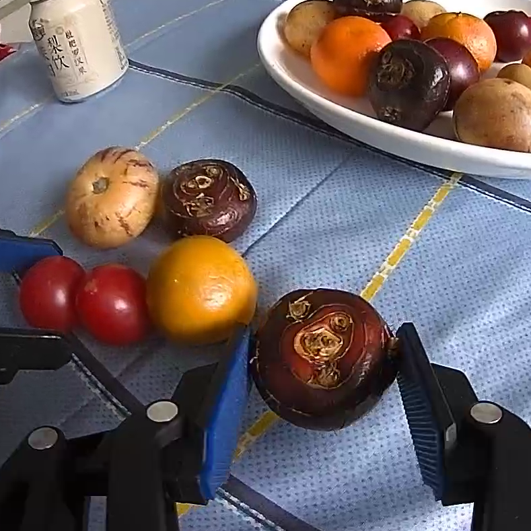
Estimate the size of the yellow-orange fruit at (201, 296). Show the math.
Physical size ≈ 3.5 cm
Opposite edges: (201, 235), (201, 343)
Apparent size = 343 - 235 = 108 px
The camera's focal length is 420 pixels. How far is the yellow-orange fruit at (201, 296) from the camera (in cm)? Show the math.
Distance from the camera = focal length · physical size / apparent size = 420 · 3.5 / 108 = 13.6 cm
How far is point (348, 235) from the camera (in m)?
0.171
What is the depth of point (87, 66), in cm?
24.7
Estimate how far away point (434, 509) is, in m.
0.101
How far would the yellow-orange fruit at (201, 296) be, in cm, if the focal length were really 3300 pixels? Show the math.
Distance from the camera = focal length · physical size / apparent size = 3300 · 3.5 / 108 = 106.9 cm
